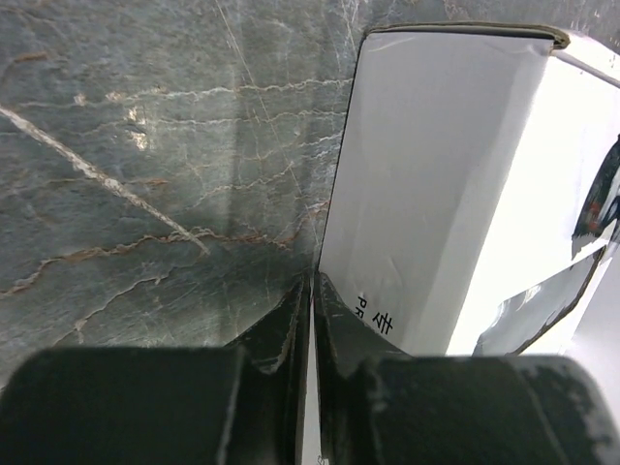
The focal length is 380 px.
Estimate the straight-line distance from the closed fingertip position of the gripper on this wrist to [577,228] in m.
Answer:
0.111

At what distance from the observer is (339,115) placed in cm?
13.0

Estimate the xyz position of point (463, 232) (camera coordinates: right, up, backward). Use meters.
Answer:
(0.040, 0.000, -0.101)

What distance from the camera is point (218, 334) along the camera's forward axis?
0.134 m

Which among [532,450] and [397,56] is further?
[397,56]

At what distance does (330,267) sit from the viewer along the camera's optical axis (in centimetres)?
14.7

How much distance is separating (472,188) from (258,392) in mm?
77

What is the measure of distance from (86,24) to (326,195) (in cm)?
8.8

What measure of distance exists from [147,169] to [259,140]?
0.109 feet

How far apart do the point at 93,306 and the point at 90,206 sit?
2.8 cm

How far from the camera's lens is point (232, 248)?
123mm

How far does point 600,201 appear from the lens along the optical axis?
0.529 ft

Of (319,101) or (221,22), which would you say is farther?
(319,101)

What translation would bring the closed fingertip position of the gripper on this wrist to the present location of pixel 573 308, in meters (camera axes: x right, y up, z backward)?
(0.154, -0.026, -0.073)

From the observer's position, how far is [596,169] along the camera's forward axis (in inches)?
5.44

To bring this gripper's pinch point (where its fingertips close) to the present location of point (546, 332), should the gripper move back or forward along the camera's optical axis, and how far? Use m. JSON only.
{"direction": "forward", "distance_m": 0.058}

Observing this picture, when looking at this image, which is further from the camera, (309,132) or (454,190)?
(309,132)

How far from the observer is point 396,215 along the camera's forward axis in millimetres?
118

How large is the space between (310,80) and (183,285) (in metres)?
0.074

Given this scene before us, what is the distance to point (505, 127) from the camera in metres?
0.089

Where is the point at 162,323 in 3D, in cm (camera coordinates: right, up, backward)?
(-4.7, -2.8, -11.7)

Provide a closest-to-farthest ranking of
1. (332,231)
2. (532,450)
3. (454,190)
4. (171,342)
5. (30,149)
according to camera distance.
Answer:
(532,450) < (30,149) < (454,190) < (171,342) < (332,231)

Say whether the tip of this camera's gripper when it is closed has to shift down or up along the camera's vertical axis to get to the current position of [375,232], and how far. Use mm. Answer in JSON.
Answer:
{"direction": "up", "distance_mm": 19}

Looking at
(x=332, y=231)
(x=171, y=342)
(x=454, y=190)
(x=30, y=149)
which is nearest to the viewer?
(x=30, y=149)

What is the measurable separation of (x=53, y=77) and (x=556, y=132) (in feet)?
0.393

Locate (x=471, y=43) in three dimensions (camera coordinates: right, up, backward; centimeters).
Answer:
(3.8, 4.7, -9.3)

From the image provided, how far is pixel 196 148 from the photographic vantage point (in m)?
0.102
